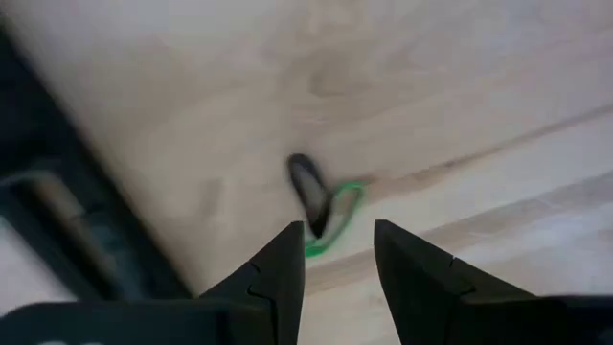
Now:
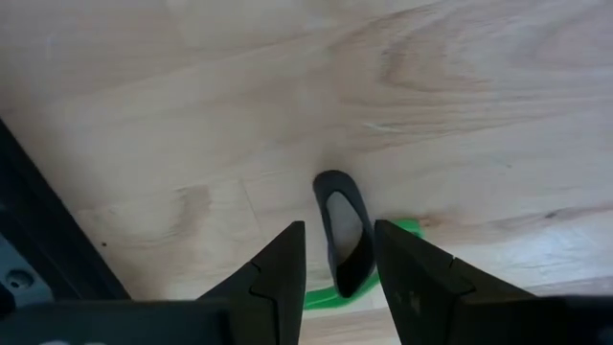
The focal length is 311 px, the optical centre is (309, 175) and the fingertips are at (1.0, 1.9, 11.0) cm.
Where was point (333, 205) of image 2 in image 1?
[302, 178]
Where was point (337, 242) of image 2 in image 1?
[309, 207]
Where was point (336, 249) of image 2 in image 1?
[309, 212]
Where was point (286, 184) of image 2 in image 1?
[268, 167]
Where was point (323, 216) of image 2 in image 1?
[296, 187]
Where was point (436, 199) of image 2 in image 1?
[369, 163]
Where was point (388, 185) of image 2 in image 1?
[336, 157]
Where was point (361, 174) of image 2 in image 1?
[316, 153]
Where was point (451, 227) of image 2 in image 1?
[385, 182]
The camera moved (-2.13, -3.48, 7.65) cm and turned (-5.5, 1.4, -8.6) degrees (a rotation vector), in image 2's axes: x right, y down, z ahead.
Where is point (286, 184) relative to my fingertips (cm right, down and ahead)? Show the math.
In image 1: (268, 167)
Lens distortion: small
Without the rotation = (268, 167) rotated by (5.5, -1.4, 8.6) degrees = (264, 130)
Shift in y = 130 - 184 = -54 px
Pixels from centre = 130 - 175 = -45 px
Depth = (focal length * move down - pixels from centre * move ahead) / shift = (311 * (-3.48) - (-45) * 7.65) / (-54) = (-1082.28 - (-344.25)) / (-54) = -738.03 / (-54) = 13.7 cm
Right of the camera = (x - centre x) * depth / focal length = (286 - 309) * 13.7 / 311 = -1.0 cm
Down from the camera = (y - centre y) * depth / focal length = (184 - 175) * 13.7 / 311 = 0.4 cm
Offset = (right, down, depth) - fingertips = (-1.0, 0.4, 13.7) - (1.0, 1.9, 11.0) = (-2.0, -1.5, 2.7) cm
Between the fingers? no
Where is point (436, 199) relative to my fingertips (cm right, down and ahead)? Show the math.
In image 1: (369, 163)
Lens distortion: small
Without the rotation = (369, 163) rotated by (5.5, -1.4, 8.6) degrees = (365, 142)
Shift in x = 365 - 436 = -71 px
Pixels from centre = 365 - 309 = 56 px
Depth = (focal length * move right - pixels from centre * move ahead) / shift = (311 * (-2.13) - 56 * 7.65) / (-71) = (-662.43 - 428.4) / (-71) = -1090.83 / (-71) = 15.4 cm
Right of the camera = (x - centre x) * depth / focal length = (436 - 309) * 15.4 / 311 = 6.3 cm
Down from the camera = (y - centre y) * depth / focal length = (199 - 175) * 15.4 / 311 = 1.2 cm
Offset = (right, down, depth) - fingertips = (6.3, 1.2, 15.4) - (1.0, 1.9, 11.0) = (5.3, -0.7, 4.4) cm
Between the fingers? no
